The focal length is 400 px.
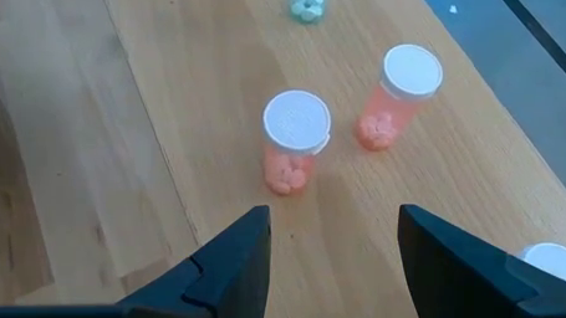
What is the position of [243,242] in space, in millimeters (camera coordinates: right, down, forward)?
(-8, 17, 80)

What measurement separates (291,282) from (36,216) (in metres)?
0.255

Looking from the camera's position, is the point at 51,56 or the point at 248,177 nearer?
the point at 248,177

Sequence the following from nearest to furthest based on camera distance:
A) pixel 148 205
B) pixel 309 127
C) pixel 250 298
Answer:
pixel 250 298 → pixel 309 127 → pixel 148 205

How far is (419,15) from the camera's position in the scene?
0.264 meters

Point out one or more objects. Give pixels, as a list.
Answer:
- pale cap (556,266)

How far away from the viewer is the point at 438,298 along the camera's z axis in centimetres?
8.2

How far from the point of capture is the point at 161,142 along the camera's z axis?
215mm

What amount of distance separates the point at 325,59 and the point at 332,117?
0.133ft

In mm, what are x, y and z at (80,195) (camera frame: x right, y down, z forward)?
(-172, 31, 351)

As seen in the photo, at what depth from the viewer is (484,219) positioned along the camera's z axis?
211 mm

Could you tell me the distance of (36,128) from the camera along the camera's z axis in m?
0.372

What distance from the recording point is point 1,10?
1.382ft

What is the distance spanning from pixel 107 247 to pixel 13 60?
21.5 centimetres

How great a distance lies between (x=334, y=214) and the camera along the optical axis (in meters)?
0.207

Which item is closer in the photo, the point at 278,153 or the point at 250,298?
the point at 250,298

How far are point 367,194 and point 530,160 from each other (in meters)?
0.102

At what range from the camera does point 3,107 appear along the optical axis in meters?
0.378
